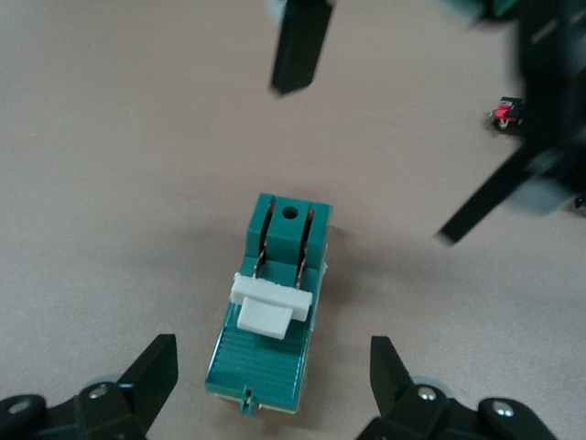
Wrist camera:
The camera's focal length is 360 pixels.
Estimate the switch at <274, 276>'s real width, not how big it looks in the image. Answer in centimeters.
4.3 cm
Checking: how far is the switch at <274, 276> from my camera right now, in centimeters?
18.4 cm
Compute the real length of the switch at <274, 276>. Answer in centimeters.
10.7 cm
